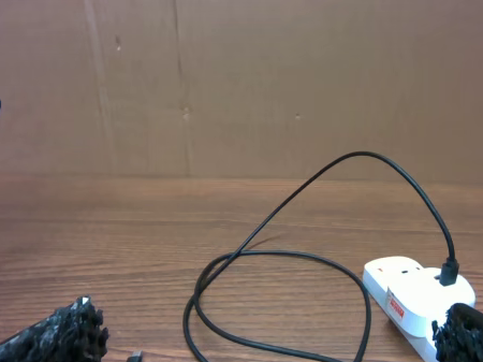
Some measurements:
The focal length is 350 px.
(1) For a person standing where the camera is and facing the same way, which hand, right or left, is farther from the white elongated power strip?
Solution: Left.
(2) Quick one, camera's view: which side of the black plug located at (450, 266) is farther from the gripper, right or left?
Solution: Right.
